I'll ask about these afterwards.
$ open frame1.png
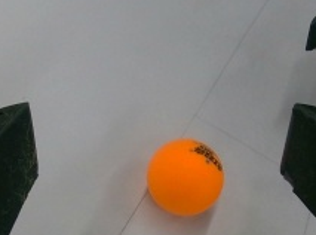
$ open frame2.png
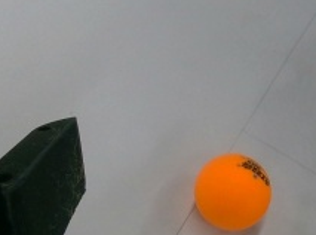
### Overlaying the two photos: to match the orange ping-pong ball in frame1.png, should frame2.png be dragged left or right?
left

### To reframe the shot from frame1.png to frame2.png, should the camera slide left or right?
left

